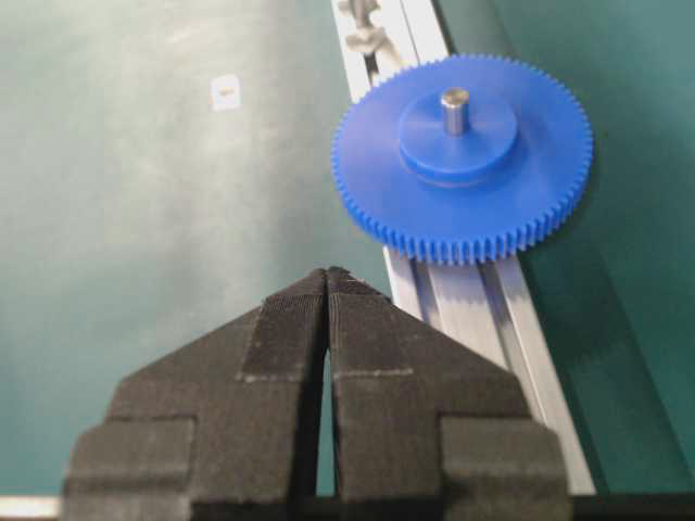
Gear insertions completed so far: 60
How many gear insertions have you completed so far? 60 insertions
Compute the depth of the gear at (464, 157) in camera coordinates. 30.9 centimetres
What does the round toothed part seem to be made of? It seems to be made of blue plastic.
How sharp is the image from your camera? Somewhat soft and slightly blurry
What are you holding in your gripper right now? Nothing
